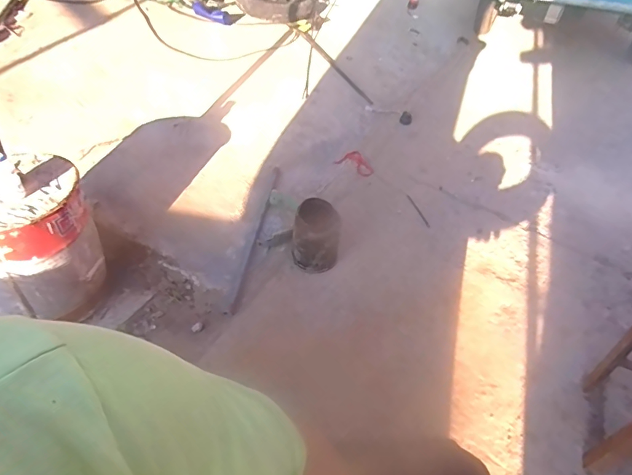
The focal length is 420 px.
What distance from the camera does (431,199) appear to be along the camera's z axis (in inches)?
55.95

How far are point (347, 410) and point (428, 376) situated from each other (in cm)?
20.8

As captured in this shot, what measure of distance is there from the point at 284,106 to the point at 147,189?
66.8 cm

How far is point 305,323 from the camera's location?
3.496 ft

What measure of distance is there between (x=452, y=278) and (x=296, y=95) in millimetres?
993

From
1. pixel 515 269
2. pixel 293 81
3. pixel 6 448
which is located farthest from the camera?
pixel 293 81

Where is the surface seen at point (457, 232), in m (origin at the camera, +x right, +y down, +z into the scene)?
(0.447, -0.017, 1.311)

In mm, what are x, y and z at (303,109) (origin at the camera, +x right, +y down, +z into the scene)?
(-51, -517, 1676)

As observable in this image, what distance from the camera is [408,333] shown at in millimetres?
1047

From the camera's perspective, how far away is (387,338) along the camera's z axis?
3.399 ft

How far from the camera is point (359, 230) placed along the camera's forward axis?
132.2 centimetres

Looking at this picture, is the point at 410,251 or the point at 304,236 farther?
the point at 410,251

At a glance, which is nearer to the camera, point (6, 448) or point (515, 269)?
point (6, 448)

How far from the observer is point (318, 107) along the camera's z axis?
1711 mm

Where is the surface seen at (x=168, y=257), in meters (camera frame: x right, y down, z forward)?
(-0.407, 0.055, 1.148)

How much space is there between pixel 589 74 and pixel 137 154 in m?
2.232

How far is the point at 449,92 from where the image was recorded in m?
1.938

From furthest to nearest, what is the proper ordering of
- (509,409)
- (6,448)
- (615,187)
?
(615,187) → (509,409) → (6,448)

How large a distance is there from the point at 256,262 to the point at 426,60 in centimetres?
155.0

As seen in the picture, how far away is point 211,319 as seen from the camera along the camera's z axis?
1.094 m

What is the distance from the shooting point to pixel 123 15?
1918mm

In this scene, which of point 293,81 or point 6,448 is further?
point 293,81

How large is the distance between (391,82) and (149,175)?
120.3 centimetres
